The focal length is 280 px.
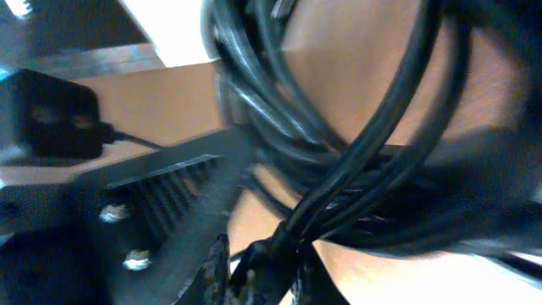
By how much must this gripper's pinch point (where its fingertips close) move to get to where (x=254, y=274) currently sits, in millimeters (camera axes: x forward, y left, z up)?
(-11, 4, -2)

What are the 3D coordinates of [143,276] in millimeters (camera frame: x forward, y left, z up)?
(106, 49, -49)

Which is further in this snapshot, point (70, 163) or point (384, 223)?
point (70, 163)

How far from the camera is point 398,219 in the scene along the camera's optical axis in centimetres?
9.4

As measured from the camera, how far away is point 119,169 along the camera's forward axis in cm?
11.6

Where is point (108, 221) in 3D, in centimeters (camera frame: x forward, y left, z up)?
(11.1, 6.5, -2.9)

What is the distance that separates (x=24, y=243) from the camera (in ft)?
0.322

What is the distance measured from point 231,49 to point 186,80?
0.819m

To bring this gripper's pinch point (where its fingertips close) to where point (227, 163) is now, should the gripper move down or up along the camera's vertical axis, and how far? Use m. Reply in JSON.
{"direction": "up", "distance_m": 0.030}

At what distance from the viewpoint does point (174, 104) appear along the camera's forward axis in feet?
2.825

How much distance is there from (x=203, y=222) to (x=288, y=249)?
0.042m

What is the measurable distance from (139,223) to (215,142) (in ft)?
0.150

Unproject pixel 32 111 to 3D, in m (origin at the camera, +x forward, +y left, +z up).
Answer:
(0.132, 0.114, 0.019)

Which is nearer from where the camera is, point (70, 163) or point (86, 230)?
point (86, 230)

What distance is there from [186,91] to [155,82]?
101 millimetres

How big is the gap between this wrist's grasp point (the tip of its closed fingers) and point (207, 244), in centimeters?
2.9

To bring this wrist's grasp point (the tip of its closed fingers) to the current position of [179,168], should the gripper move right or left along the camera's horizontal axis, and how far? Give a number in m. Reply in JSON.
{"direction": "left", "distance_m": 0.037}

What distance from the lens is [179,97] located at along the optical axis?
0.865 metres

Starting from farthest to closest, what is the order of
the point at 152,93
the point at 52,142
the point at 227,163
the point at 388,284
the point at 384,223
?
the point at 152,93 > the point at 388,284 > the point at 52,142 > the point at 227,163 > the point at 384,223

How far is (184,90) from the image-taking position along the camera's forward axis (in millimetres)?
869

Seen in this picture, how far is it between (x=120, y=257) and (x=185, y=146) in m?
0.051

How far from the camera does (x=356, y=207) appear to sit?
0.276 ft

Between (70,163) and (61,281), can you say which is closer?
(61,281)

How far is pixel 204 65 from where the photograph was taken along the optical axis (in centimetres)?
88.4

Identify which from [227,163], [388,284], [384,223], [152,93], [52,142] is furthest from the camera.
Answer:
[152,93]

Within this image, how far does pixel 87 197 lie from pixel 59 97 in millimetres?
67

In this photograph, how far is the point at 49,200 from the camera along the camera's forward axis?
4.31 inches
